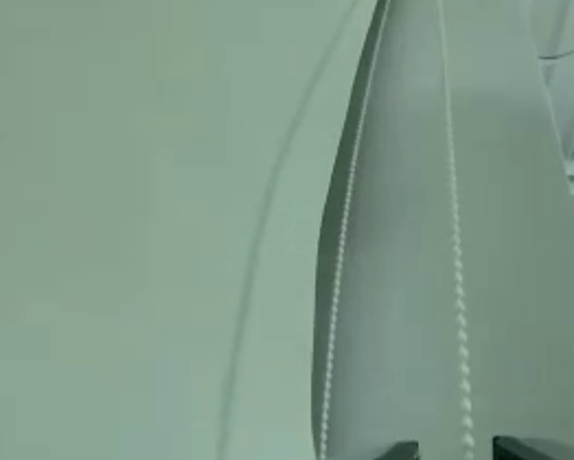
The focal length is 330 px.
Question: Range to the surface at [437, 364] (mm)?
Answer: 187 millimetres

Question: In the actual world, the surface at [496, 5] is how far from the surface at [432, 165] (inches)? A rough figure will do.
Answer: 13 inches

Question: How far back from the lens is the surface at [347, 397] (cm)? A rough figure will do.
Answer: 21 centimetres

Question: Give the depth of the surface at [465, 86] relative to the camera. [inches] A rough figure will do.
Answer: 12 inches

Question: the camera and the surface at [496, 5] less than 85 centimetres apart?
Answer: Yes

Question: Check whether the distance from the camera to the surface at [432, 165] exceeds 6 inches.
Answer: Yes

